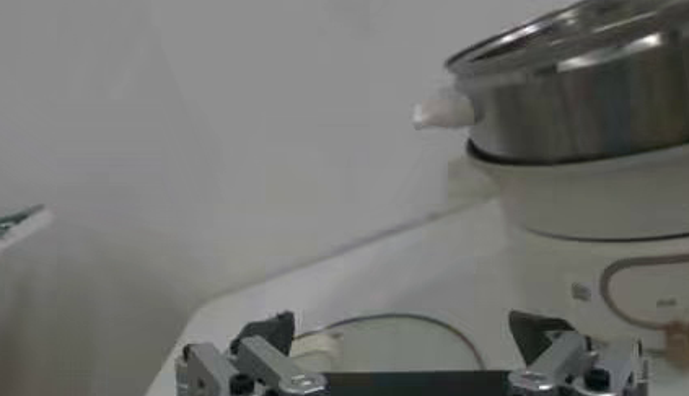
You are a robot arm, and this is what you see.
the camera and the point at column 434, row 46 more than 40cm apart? yes
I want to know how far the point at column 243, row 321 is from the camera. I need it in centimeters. about 66.6cm
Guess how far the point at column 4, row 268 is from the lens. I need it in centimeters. about 82.4cm
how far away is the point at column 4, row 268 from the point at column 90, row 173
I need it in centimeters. about 21.0cm
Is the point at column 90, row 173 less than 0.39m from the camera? no
